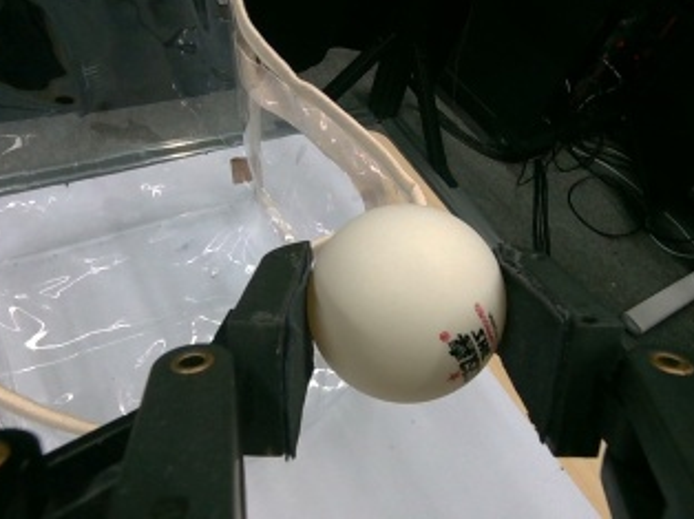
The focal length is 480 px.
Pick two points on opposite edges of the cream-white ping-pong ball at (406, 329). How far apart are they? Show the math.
Real size ≈ 3.6 cm
Edge pixels: (406, 206), (406, 400)
Apparent size = 400 - 206 = 194 px
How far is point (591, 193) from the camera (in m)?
1.601
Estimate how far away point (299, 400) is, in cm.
8.1
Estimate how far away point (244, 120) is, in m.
0.373
